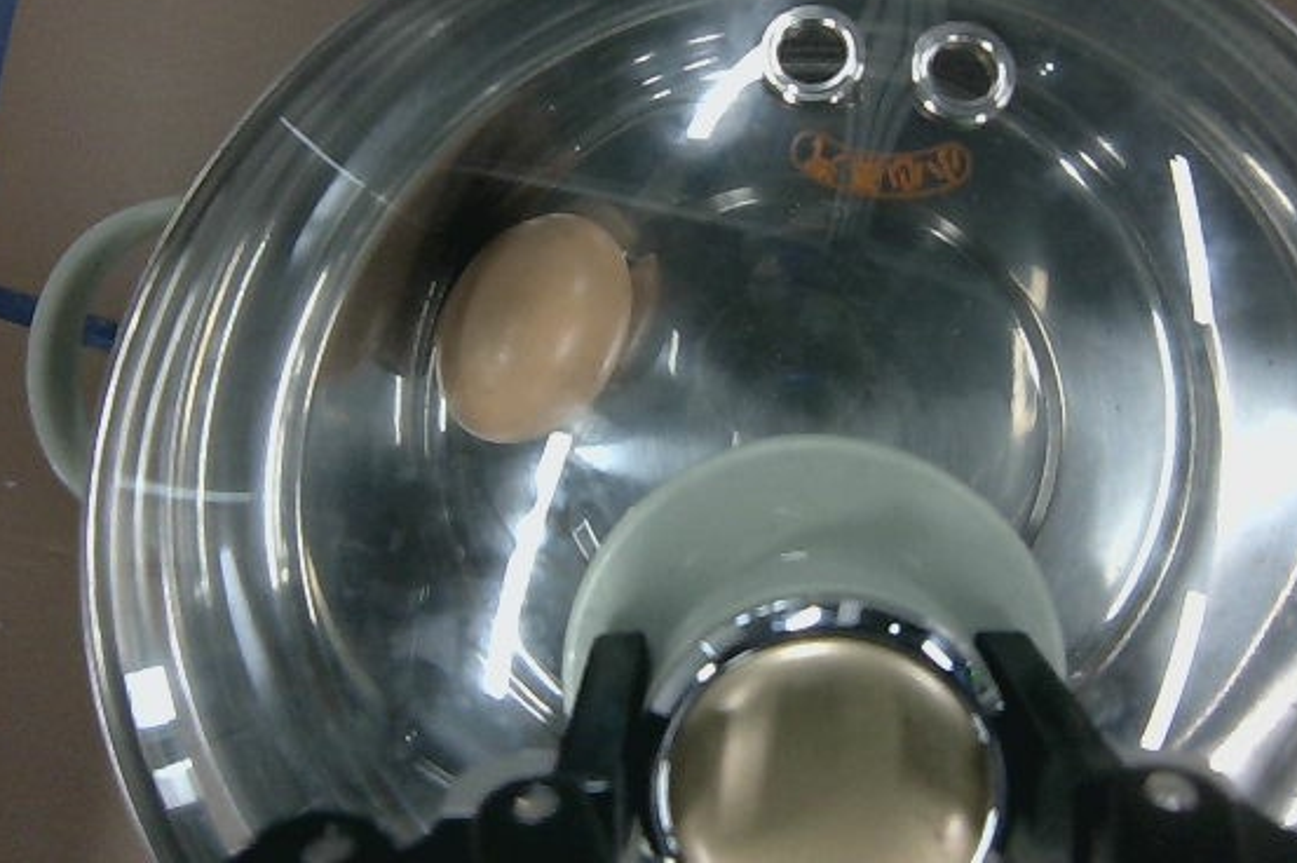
Any idea how wide the egg is? [inches] About 1.6 inches across.
What is the distance between the camera and the egg? [inches] Close to 9.6 inches.
